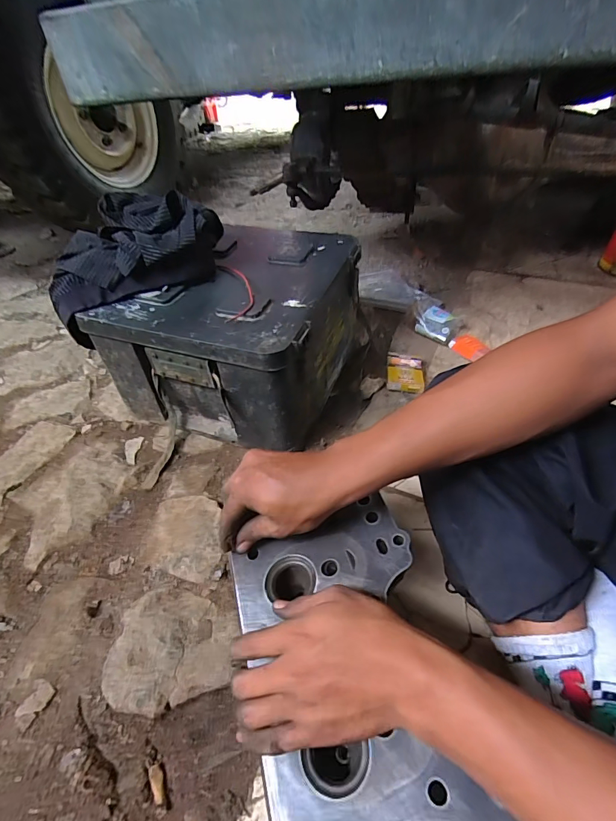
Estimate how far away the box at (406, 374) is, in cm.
77.9
